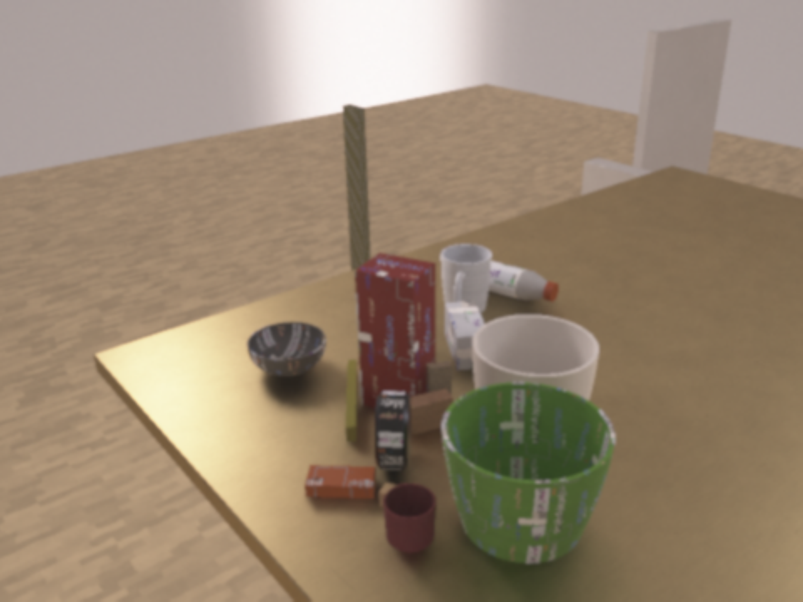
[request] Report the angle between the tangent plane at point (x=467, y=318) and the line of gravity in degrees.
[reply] 90
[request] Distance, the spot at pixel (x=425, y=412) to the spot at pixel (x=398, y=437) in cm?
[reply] 10
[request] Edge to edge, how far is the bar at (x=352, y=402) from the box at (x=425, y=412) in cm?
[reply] 6
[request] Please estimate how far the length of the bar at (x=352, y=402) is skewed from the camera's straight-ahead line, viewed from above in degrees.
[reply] 2
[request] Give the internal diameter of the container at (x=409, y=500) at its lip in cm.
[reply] 5
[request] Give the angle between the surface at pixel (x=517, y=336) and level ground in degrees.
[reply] 86
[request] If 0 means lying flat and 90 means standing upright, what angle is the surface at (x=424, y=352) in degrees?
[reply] 90
